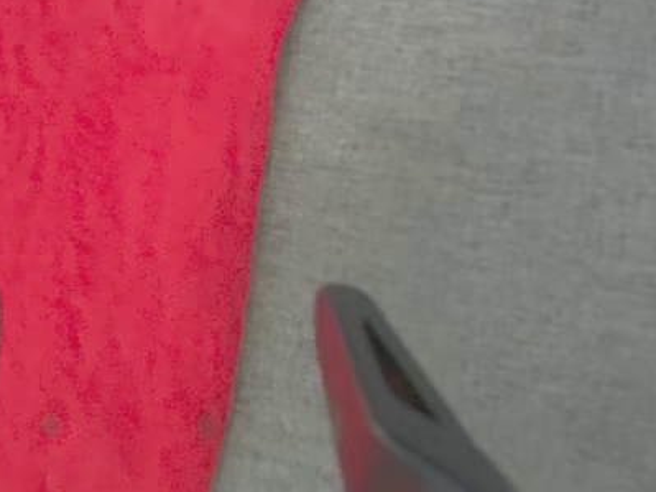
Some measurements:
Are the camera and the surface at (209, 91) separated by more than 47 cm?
no

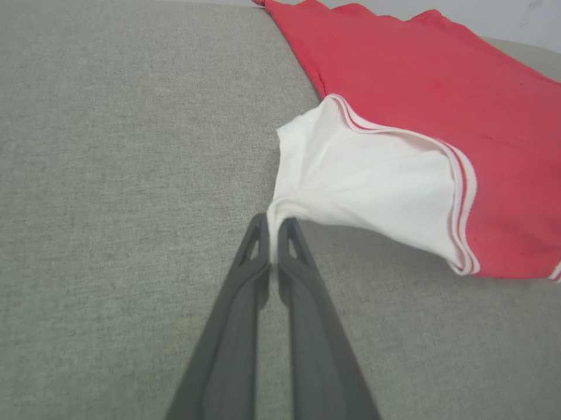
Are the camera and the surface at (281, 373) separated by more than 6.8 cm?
yes

